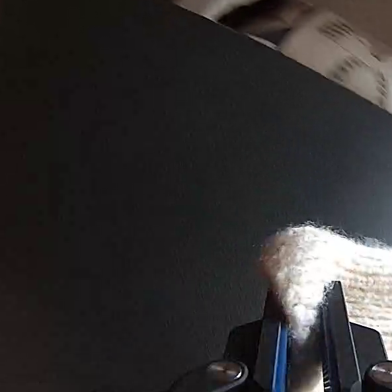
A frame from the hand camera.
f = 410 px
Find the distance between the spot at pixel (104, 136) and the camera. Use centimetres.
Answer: 33.9
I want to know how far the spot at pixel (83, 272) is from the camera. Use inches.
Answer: 10.2
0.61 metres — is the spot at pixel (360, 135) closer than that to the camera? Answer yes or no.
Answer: yes
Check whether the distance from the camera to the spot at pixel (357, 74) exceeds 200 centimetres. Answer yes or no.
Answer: no
